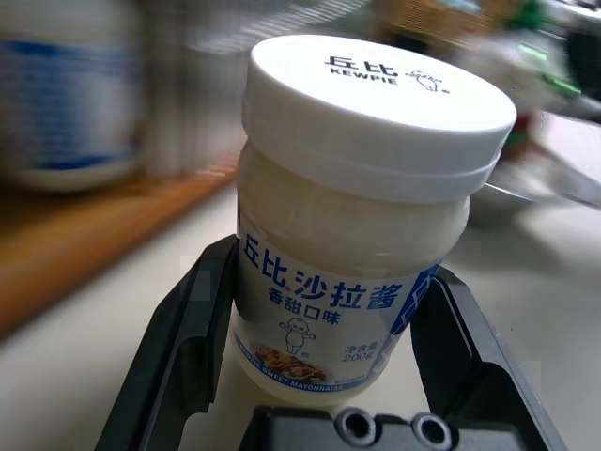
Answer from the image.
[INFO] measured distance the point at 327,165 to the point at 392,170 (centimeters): 1.1
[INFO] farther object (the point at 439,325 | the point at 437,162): point at 439,325
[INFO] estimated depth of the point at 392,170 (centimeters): 6.1
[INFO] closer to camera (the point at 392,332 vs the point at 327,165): point at 327,165
